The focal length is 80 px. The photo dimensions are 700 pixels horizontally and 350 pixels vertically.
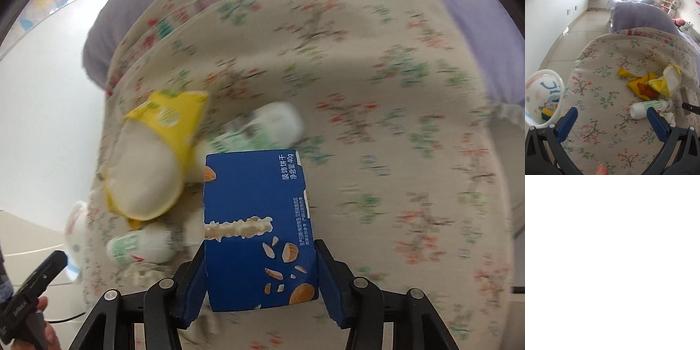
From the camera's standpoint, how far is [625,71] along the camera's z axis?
215mm

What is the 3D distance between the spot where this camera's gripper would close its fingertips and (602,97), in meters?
0.069

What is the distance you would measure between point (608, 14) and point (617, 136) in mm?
2524

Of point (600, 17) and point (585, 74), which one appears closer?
point (585, 74)

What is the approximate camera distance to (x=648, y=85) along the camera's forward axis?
19.5 cm

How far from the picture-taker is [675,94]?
0.251m

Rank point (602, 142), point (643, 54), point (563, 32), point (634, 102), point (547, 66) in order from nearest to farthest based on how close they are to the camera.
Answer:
point (602, 142) → point (634, 102) → point (643, 54) → point (547, 66) → point (563, 32)

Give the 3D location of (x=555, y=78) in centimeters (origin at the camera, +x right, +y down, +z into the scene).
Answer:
(-18.5, -2.7, 22.2)

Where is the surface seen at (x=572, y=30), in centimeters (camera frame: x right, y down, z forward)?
(-59.7, -83.3, 89.0)

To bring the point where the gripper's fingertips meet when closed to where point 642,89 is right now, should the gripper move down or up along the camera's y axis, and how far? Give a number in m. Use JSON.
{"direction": "up", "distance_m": 0.025}

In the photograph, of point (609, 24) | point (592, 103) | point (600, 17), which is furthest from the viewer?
point (600, 17)

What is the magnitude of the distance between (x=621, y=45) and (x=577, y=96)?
19.9 cm

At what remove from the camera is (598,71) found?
0.227m

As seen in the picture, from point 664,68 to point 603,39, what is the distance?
0.239 meters

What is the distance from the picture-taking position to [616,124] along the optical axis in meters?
0.173

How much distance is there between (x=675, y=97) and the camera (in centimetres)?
24.4

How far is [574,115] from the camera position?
0.303 feet

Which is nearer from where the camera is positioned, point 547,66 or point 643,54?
point 643,54

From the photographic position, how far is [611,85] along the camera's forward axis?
8.46 inches

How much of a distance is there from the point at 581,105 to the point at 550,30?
0.818 meters

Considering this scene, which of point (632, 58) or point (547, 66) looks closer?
point (632, 58)

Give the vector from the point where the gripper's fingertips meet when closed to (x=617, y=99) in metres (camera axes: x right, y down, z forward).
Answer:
(0.013, -0.001, 0.070)

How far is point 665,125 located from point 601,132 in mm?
136

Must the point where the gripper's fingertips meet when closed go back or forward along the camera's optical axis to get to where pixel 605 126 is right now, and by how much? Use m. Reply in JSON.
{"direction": "forward", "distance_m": 0.035}

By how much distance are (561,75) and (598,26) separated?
1.014 metres

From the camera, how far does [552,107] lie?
0.869 ft

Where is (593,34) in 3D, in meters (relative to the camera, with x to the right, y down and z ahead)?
(-0.241, -0.682, 0.890)
